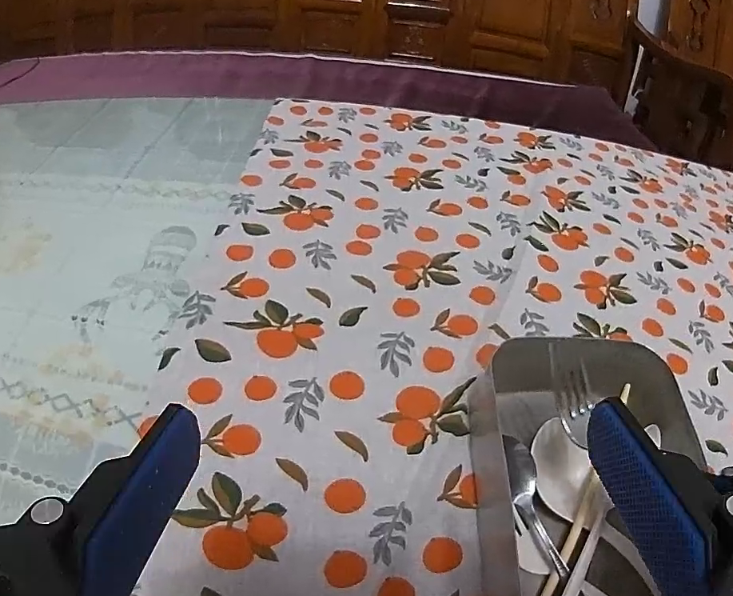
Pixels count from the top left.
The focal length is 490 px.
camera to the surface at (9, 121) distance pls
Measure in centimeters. Estimated at 56.0 cm.
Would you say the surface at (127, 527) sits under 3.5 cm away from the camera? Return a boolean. False
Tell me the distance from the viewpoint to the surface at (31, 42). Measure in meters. Roughly 1.111 m from the viewpoint.
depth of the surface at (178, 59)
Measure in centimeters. I'd estimate 105.7 cm.
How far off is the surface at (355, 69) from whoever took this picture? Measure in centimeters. 104.6 cm from the camera.
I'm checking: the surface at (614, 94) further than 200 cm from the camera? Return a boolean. False
